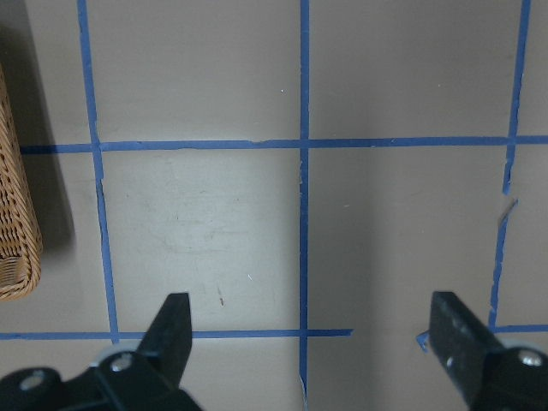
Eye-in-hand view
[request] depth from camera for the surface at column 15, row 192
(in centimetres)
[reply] 40.1cm
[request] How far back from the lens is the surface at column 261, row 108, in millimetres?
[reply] 445mm
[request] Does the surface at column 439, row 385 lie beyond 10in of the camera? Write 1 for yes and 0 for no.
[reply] 1
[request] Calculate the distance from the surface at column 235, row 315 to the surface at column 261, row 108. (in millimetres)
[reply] 254mm
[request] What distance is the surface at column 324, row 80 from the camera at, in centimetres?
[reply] 43.9cm
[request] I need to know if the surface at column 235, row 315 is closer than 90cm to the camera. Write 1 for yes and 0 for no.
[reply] 1
